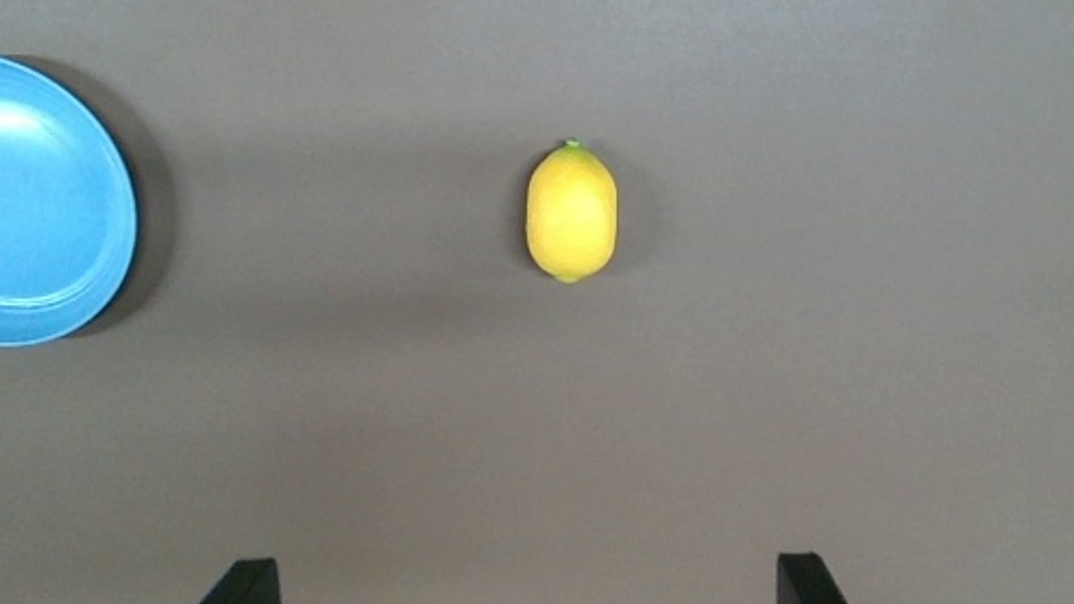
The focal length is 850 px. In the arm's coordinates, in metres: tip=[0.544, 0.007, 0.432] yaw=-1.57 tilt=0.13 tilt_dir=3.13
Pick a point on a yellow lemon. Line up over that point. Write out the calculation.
Yellow lemon: at (569, 186)
Spot straight below the gripper: (564, 213)
Error right in the image ≈ 0.004 m
Error up in the image ≈ 0.017 m
Image right, in the arm's axes = (cos(yaw), sin(yaw)) = (cos(-1.57), sin(-1.57)) = (0.001, -1.000)
Image up, in the arm's axes = (-sin(yaw), cos(yaw)) = (1.000, 0.001)
Move = error right * image right + error up * image up = 0.004 * (0.001, -1.000) + 0.017 * (1.000, 0.001) = (0.017, -0.004) m
Target = tip + move = (0.544, 0.007) + (0.017, -0.004) = (0.561, 0.003) m
Distance to move = sqrt(0.017^2 + (-0.004)^2) = 0.017 m
Lined up already (within 0.02 m)? 0.017 < 0.02, so yes
